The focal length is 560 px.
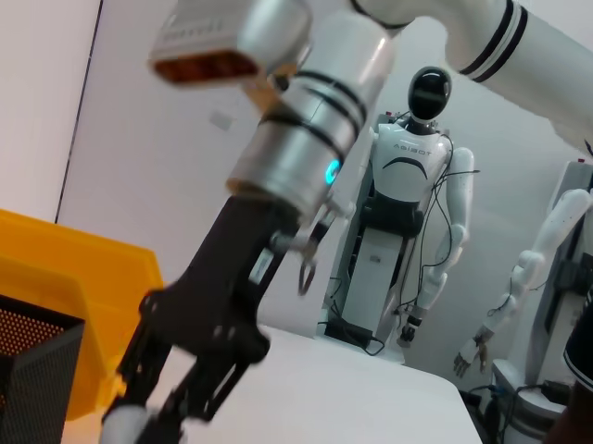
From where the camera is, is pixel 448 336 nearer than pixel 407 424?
No

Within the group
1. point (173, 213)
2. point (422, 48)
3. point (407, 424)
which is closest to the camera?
point (407, 424)

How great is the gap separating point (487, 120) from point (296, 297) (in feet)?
7.23

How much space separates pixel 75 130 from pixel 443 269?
1.77 metres

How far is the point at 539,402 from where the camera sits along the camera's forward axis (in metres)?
2.43

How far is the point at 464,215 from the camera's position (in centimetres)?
231.4

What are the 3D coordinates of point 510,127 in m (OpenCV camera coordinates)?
(1.045, -0.463, 2.708)

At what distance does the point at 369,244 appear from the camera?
2544 mm

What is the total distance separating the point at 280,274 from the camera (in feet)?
2.62

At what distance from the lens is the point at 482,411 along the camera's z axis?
280.6 cm

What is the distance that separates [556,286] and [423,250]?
0.61m

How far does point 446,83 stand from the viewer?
7.024 ft

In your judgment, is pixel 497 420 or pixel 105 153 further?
pixel 497 420

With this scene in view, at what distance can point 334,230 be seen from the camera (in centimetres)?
78.9

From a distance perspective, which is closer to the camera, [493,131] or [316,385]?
[316,385]

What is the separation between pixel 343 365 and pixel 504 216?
230.8 cm

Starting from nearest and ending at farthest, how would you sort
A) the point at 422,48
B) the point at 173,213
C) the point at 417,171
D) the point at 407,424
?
the point at 407,424, the point at 173,213, the point at 417,171, the point at 422,48

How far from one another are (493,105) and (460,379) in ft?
4.50

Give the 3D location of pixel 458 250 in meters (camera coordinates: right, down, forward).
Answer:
(0.678, 0.106, 2.290)

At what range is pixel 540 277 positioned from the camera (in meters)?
2.52

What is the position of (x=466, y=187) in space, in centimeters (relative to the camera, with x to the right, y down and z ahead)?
(71.7, -15.1, 231.0)

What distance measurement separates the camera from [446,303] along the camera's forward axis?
9.369 ft

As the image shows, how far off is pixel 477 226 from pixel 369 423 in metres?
2.39
